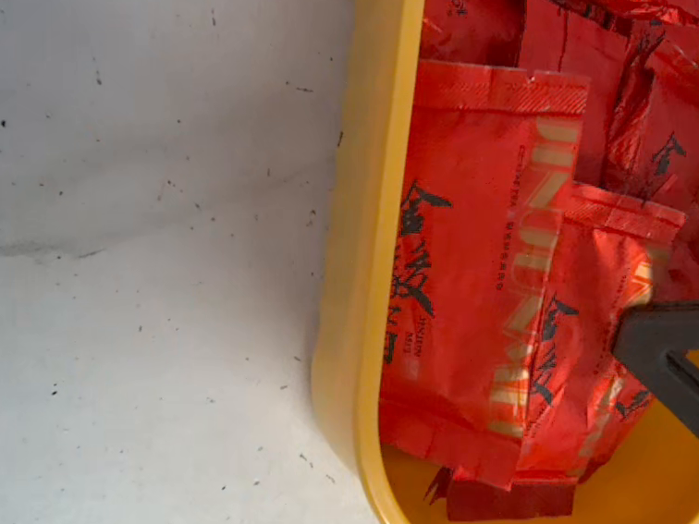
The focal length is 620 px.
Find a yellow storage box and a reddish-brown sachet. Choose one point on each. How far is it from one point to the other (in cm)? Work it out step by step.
Yellow storage box: at (649, 498), depth ~ 23.5 cm
Reddish-brown sachet: at (496, 121), depth ~ 17.4 cm
Gap across the image ~ 13.3 cm
Depth gap = 23.5 - 17.4 = 6.1 cm
Total distance = sqrt(gap across the image**2 + depth gap**2) = sqrt(13.3**2 + 6.1**2) = 14.6 cm
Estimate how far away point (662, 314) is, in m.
0.19
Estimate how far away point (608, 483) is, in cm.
24.4
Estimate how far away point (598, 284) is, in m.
0.20
